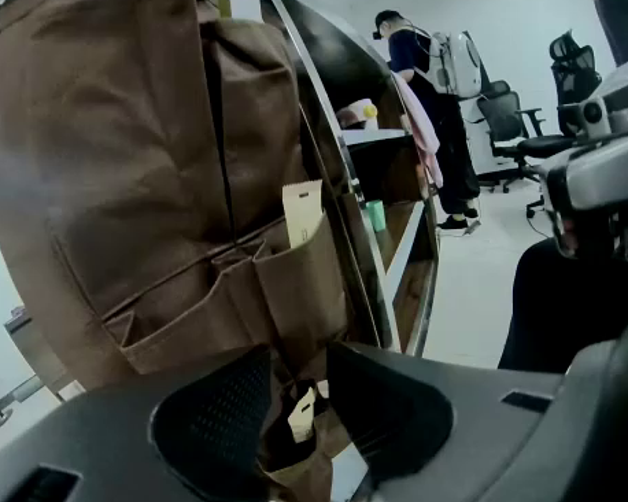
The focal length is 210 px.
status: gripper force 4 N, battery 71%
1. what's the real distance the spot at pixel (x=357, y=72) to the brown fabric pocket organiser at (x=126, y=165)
29.5in
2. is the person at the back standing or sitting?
They're standing.
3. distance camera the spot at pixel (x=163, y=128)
3.7in
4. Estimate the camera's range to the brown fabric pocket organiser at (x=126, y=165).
3.3in
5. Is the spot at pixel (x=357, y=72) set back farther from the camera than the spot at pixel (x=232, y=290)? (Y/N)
Y
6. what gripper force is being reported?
4 N
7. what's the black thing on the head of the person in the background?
a cap
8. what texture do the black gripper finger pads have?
small dots in a grid
